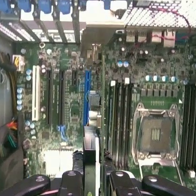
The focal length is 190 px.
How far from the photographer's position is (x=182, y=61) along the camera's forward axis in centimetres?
31.8

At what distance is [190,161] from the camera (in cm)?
32.4

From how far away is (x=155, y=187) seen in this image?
0.308 ft

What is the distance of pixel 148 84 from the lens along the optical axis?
31.4 cm

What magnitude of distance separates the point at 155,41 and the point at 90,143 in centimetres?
20.8

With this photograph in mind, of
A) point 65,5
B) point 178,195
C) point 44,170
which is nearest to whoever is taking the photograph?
point 178,195

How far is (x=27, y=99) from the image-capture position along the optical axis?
0.298 meters

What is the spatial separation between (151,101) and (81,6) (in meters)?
0.190

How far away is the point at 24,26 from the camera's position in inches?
8.44

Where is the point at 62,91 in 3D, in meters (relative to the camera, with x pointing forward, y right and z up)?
(0.302, -0.058, 0.010)

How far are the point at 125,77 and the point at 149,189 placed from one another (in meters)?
0.225

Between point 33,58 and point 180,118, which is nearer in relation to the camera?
point 33,58

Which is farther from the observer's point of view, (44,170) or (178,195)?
(44,170)

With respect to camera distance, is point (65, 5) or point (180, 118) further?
point (180, 118)

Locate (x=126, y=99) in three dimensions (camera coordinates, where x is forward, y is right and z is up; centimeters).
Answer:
(31.1, 4.6, -0.2)

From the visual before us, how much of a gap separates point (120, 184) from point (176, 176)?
0.912 feet

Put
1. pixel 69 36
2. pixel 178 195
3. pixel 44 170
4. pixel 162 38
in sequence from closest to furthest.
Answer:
pixel 178 195 → pixel 69 36 → pixel 162 38 → pixel 44 170

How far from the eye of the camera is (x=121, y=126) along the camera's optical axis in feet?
1.020

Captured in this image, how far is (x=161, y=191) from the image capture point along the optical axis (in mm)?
92

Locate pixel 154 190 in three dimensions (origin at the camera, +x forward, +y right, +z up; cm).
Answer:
(9.4, 2.7, -4.6)

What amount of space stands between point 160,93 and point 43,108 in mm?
189

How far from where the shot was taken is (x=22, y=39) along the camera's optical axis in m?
0.273

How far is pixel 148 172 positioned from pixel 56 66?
233mm
